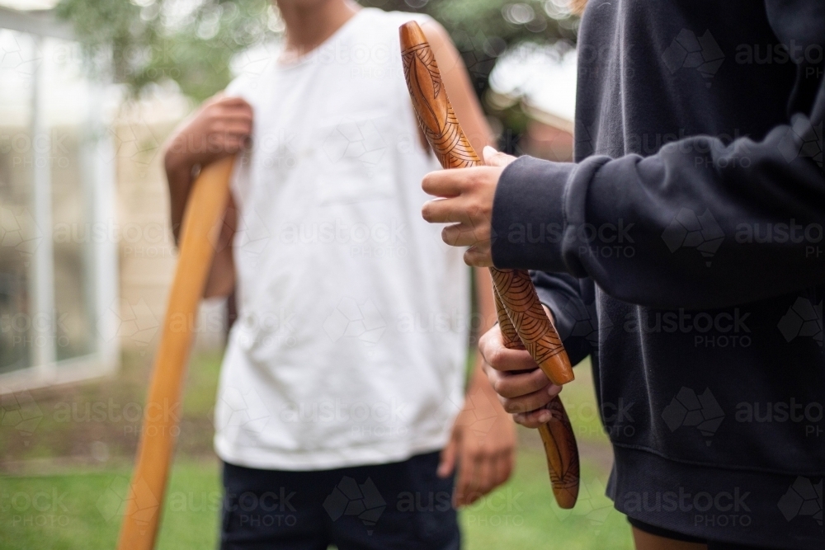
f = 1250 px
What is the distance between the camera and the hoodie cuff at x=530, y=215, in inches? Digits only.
44.4
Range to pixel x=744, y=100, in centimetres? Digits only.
116.9
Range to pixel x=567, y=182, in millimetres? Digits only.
1126
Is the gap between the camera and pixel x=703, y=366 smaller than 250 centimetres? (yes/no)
Yes.
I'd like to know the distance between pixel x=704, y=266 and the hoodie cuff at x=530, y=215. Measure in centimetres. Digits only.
15.9
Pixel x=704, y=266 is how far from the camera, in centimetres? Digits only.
109.5
